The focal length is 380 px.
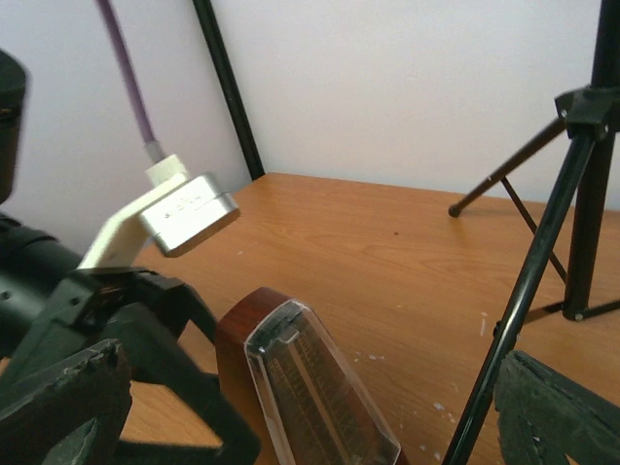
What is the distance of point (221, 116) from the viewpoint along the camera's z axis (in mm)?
910

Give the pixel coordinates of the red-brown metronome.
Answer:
(291,389)

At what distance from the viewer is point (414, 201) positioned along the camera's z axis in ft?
2.14

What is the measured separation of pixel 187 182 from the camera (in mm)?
180

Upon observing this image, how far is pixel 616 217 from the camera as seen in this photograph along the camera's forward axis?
0.49 metres

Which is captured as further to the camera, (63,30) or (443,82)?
(63,30)

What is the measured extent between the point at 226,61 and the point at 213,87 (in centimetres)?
6.4

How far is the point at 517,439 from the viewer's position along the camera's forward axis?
8.4cm

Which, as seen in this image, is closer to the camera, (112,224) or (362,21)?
(112,224)

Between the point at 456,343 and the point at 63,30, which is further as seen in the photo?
the point at 63,30

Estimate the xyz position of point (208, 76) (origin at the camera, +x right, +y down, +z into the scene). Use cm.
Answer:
(-23.2, -35.9, 86.8)

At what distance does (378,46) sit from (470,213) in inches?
12.04

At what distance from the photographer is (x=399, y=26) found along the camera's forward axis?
57.3 cm

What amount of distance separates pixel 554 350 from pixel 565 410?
0.34 metres

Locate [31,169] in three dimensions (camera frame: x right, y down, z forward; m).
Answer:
(-0.485, -0.109, 0.655)

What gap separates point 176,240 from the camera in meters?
0.18

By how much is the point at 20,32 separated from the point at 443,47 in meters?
0.67

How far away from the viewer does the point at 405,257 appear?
527 mm
